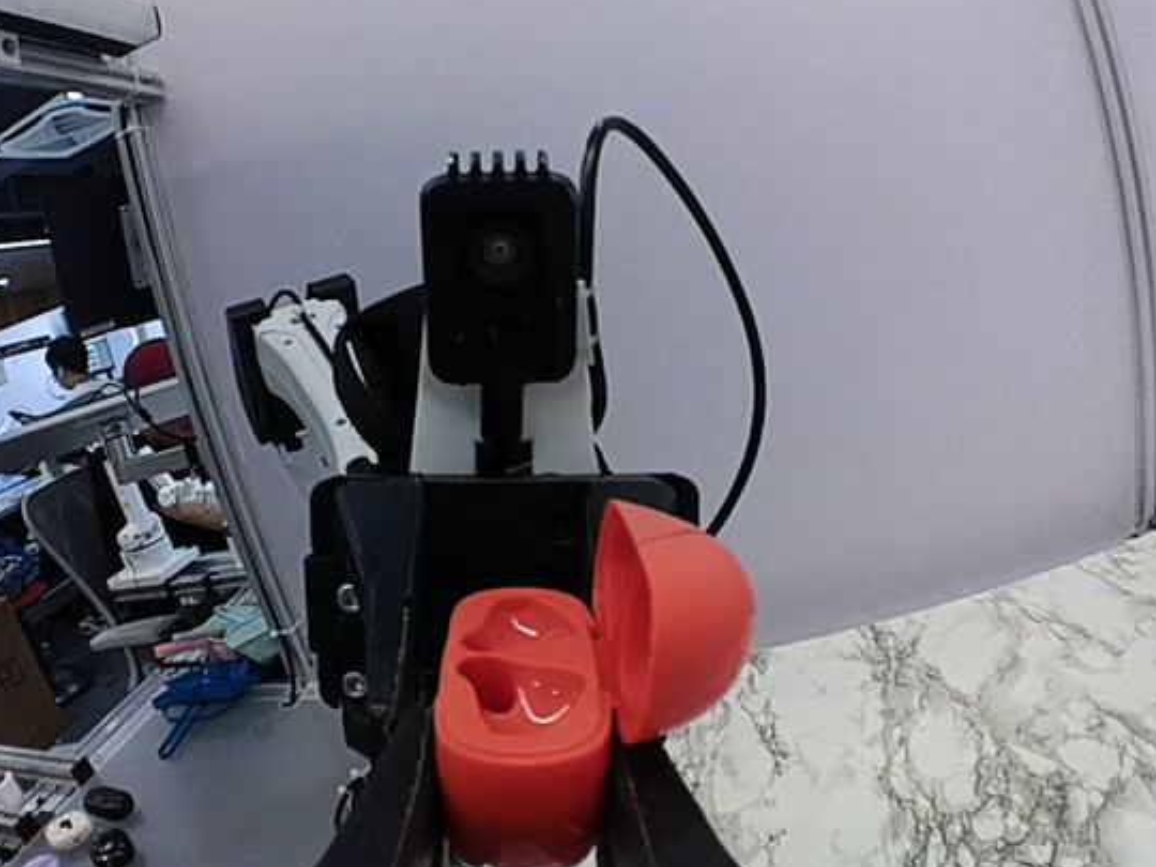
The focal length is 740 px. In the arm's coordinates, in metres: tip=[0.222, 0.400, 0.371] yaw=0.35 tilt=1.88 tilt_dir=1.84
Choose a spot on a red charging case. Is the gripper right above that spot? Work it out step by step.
Red charging case: at (542, 671)
Going straight down, the gripper lands at: (525, 735)
Offset right in the image ≈ 0.005 m
Offset up in the image ≈ -0.009 m (measured parallel to the ground, though from here the point appears above the landing spot)
Image right, in the arm's axes = (cos(yaw), sin(yaw)) = (cos(0.35), sin(0.35)) = (0.939, 0.343)
Image up, in the arm's axes = (-sin(yaw), cos(yaw)) = (-0.343, 0.939)
Move = offset right · image right + offset up · image up = 0.005 · (0.939, 0.343) + (-0.009) · (-0.343, 0.939) = (0.008, -0.007) m
New position = tip + move = (0.222, 0.400) + (0.008, -0.007) = (0.230, 0.393) m
Length of the move = √(0.008² + (-0.007)²) = 0.011 m
Lined up (within 0.02 m)? 0.011 < 0.02, so yes
